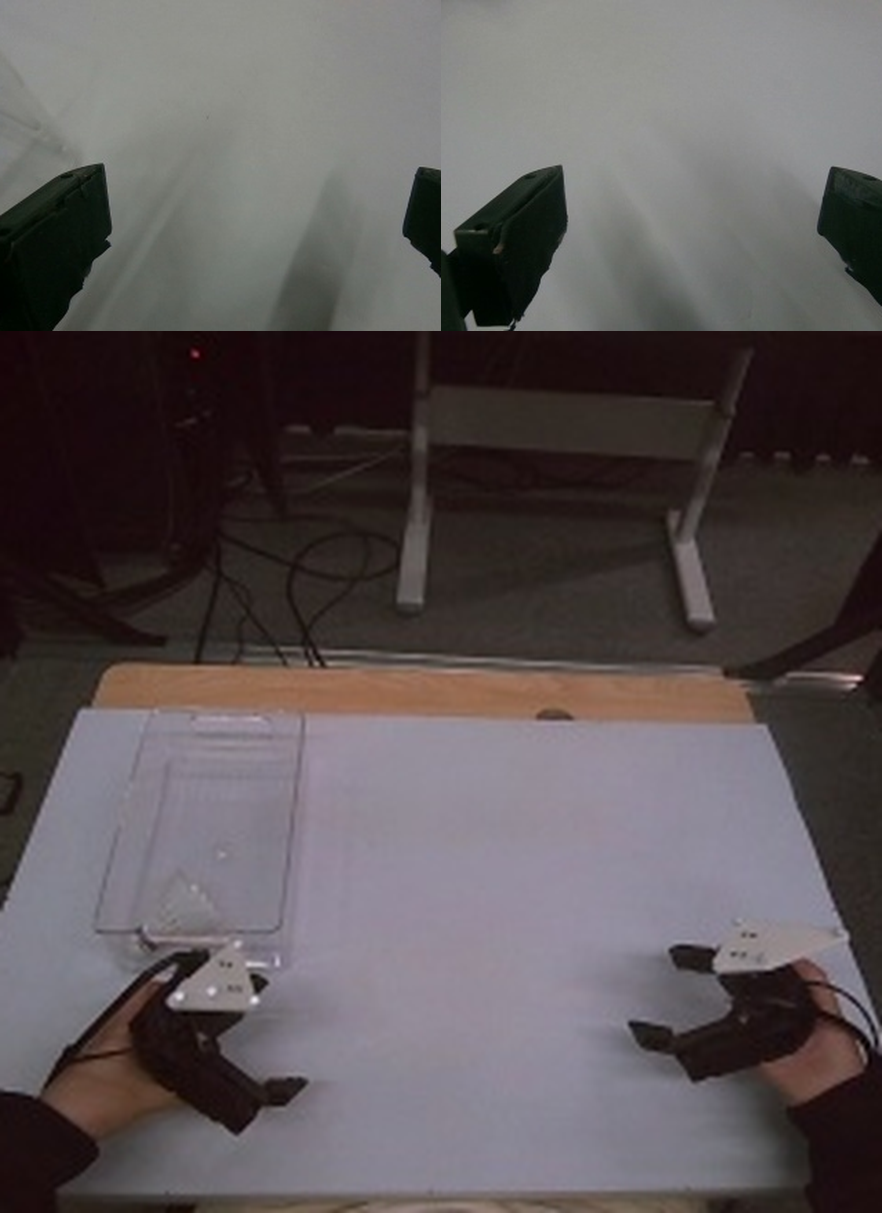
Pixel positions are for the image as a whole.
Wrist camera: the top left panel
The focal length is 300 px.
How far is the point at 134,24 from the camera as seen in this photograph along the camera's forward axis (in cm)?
17.0

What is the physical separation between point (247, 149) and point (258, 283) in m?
0.059

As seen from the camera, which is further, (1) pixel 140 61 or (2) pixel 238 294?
(1) pixel 140 61

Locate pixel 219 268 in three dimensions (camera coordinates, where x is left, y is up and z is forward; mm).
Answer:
(0, -41, 118)

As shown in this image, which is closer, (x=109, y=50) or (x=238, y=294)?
(x=238, y=294)

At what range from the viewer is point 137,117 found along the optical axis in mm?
144

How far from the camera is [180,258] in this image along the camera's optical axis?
11.9 cm

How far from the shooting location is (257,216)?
128 millimetres

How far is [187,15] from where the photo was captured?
17.5 cm

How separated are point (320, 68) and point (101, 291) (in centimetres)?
15.2

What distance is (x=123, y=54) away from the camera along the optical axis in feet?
0.524

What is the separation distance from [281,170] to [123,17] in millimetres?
126

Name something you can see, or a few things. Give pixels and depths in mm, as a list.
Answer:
- white counter (268, 89): 157 mm

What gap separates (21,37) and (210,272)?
0.512 ft

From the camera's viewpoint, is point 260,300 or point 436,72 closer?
point 260,300

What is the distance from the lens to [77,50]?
159 mm

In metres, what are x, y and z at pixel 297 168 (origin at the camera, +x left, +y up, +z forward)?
(-0.036, -0.002, 0.139)

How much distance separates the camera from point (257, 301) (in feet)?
0.376
